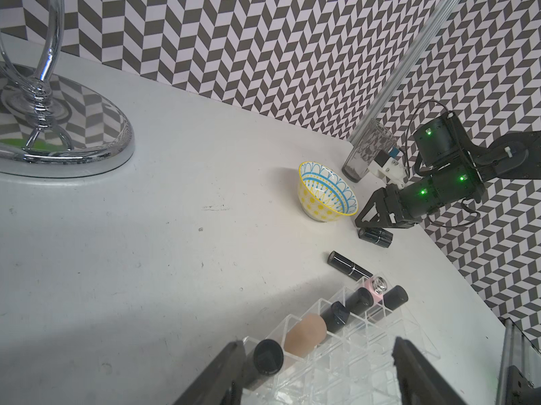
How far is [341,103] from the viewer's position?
28.06 inches

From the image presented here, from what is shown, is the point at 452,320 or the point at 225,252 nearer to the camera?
the point at 225,252

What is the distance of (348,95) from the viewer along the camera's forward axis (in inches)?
27.53

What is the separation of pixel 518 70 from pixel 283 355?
0.81m

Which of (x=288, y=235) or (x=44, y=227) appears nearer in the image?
(x=44, y=227)

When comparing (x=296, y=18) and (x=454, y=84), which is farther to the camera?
(x=454, y=84)

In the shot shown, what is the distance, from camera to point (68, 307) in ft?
0.62

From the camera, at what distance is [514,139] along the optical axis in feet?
0.82

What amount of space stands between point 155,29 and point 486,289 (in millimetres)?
927

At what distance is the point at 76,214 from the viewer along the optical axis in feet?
0.79

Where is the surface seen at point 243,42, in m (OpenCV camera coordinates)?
(-0.046, -0.298, 0.491)

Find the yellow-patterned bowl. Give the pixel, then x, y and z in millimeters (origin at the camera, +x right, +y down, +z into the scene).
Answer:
(317,206), at (79, 7, 354)

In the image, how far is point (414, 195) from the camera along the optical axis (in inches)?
13.37

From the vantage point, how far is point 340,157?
0.68m

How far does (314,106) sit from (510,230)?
615 millimetres

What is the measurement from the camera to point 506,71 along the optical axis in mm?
501

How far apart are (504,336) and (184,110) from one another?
815 mm

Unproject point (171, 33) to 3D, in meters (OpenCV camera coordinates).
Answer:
(-0.159, -0.266, 0.440)
